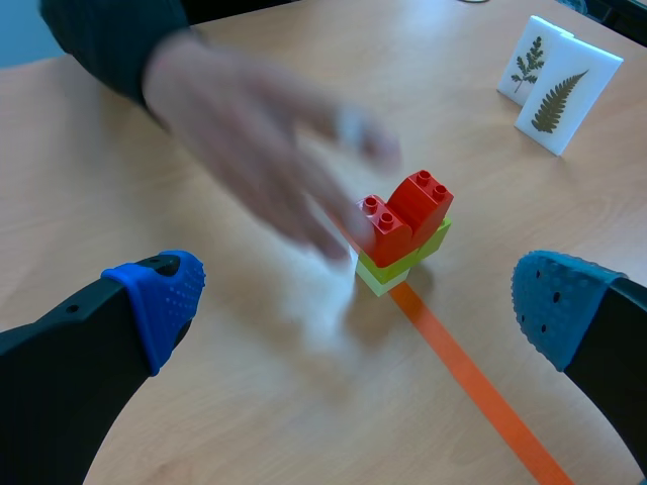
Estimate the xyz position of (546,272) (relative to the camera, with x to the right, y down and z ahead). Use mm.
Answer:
(52, 5, 95)

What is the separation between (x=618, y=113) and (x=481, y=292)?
31.5 cm

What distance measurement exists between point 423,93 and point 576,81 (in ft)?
0.49

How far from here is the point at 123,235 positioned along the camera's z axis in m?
0.34

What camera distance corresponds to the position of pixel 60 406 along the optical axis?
0.07m

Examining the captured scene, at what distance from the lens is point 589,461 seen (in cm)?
26.1

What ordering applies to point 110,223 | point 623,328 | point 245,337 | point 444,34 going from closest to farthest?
1. point 623,328
2. point 245,337
3. point 110,223
4. point 444,34

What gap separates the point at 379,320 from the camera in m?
0.31

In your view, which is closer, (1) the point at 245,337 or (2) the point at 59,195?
(1) the point at 245,337

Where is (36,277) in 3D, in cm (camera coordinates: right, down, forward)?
(-23.1, 2.2, 31.3)

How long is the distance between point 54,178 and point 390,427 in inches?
14.41

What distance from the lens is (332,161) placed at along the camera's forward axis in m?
0.39

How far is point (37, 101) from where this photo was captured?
42.3 cm

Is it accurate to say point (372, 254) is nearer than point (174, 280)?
No

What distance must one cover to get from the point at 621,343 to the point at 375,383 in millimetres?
220

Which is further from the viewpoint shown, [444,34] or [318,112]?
[444,34]

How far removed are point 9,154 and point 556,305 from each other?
47.6 cm

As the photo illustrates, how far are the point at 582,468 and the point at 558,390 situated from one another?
0.05 m

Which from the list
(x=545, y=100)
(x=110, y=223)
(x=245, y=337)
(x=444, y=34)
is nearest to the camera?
(x=245, y=337)

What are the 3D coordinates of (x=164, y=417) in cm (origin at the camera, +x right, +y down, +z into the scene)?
(-10.8, 11.2, 26.3)

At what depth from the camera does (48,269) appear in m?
0.32

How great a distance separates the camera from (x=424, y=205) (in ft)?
0.81

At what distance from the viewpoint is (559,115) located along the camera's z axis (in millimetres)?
406
